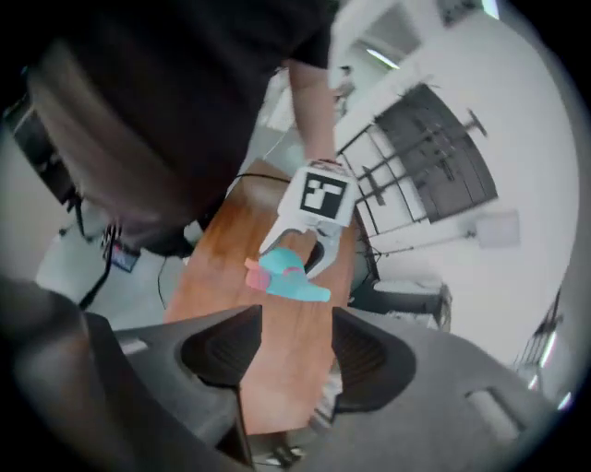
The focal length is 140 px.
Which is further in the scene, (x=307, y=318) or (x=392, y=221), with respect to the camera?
(x=392, y=221)

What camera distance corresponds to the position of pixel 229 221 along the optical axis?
1.274 feet

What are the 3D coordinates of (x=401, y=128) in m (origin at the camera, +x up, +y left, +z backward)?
(0.994, -0.945, -0.897)

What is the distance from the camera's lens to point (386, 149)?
1185 millimetres

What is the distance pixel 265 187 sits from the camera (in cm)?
48.1

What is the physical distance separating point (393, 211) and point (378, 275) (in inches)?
32.92

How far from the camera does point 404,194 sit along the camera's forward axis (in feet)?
3.822

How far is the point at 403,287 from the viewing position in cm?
121.7

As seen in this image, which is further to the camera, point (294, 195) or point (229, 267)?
point (229, 267)

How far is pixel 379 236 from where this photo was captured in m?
1.519

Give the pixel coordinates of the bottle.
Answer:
(288,277)

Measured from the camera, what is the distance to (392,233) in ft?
4.486

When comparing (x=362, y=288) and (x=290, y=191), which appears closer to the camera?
(x=290, y=191)

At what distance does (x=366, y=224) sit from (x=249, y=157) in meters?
1.582

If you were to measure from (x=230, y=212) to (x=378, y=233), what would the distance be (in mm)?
1599

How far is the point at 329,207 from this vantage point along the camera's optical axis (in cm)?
17.0

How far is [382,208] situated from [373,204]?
4.79 inches

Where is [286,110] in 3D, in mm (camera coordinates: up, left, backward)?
(1686, 140, -1460)
